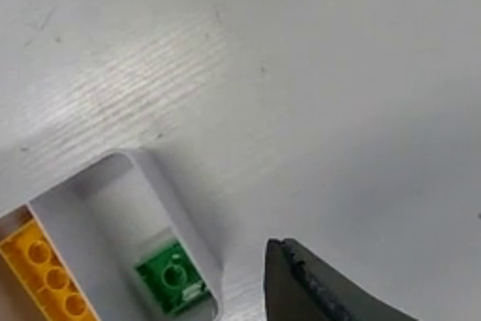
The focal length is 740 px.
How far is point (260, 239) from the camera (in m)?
0.406
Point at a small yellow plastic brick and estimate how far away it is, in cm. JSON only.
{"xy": [25, 250], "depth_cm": 37.5}
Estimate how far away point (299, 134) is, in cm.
40.0
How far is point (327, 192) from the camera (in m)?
0.400
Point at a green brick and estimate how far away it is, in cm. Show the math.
Position in the image: (168, 275)
Edges: (150, 294), (193, 267)
Size in the image = √((193 - 150)² + (294 - 267)²) = 51 px
True size ≈ 2.7 cm
Distance from the camera = focal length · true size / size in the image = 740 · 2.7 / 51 = 39.2 cm
